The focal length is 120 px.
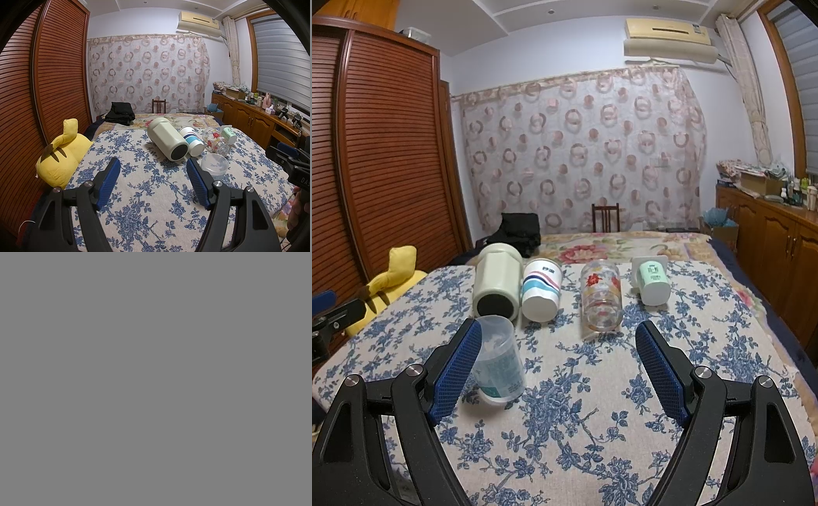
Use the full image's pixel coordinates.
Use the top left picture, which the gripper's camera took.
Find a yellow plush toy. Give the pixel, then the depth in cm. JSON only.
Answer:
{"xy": [62, 155], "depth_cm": 46.4}

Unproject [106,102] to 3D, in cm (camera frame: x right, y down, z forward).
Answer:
(-90.7, -49.1, 208.4)

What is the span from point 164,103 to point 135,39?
4.382 ft

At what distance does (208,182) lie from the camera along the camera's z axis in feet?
0.243

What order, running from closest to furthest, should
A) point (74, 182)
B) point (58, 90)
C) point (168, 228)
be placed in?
point (168, 228) → point (74, 182) → point (58, 90)

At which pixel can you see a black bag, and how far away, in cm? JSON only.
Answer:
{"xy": [120, 113], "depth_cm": 126.5}

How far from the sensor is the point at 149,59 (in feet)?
6.044

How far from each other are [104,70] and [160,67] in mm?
1015

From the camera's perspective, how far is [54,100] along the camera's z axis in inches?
24.25

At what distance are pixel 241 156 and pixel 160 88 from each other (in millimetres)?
1941

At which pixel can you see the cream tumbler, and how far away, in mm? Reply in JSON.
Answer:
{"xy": [167, 141], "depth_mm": 311}

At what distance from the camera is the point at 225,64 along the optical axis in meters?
1.886

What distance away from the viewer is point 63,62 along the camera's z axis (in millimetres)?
631

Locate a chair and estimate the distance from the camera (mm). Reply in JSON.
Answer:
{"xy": [159, 105], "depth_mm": 2184}

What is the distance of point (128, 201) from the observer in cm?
20.6

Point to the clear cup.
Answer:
(214, 167)

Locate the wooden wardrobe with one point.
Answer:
(39, 87)

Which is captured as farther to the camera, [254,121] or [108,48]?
[108,48]

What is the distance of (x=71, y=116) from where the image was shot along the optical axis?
85.3 centimetres

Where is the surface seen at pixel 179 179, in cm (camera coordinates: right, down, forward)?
(6.1, 12.2, 26.4)

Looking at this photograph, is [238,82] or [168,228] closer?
[168,228]

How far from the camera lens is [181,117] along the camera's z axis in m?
1.457

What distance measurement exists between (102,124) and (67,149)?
649mm
